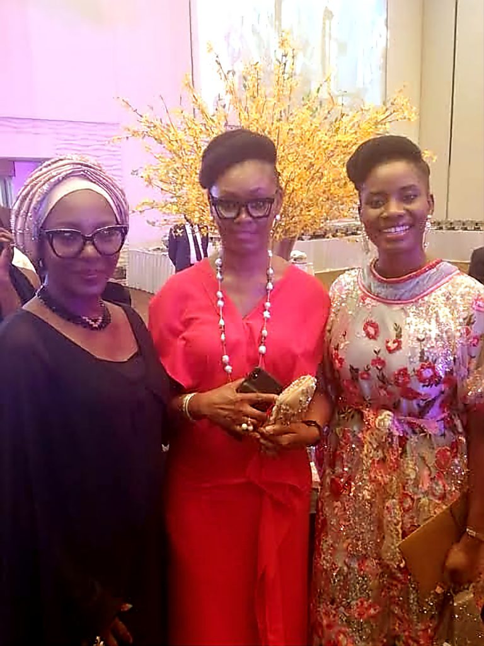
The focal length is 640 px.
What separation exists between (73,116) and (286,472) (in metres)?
3.27

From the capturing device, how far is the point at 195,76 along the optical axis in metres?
4.34

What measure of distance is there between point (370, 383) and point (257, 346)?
0.81ft

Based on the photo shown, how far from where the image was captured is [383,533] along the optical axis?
1.36 meters

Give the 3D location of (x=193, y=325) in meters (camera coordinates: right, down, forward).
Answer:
(-0.10, 0.00, 1.34)

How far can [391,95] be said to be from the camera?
5.71 m

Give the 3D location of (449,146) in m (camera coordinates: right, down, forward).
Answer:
(1.88, -1.59, 5.79)

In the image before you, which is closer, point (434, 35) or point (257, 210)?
point (257, 210)

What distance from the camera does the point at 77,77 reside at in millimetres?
3953

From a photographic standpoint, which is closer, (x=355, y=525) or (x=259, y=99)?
(x=355, y=525)

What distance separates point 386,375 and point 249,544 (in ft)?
1.49

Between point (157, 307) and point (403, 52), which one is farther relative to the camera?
point (403, 52)

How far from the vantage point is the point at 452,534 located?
1285 mm

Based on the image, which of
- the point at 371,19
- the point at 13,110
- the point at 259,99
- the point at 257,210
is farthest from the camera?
the point at 371,19

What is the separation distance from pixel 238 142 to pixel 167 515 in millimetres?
792

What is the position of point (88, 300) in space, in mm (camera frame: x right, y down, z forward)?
(-279, -41, 1167)

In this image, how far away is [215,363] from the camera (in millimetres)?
1315

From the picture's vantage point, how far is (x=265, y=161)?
1317mm

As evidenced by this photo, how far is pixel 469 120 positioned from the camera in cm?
563

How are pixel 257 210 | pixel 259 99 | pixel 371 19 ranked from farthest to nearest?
pixel 371 19, pixel 259 99, pixel 257 210

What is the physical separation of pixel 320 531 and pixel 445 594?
286mm

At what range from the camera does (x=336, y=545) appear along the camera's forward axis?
4.61ft

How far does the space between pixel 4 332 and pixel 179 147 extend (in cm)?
91
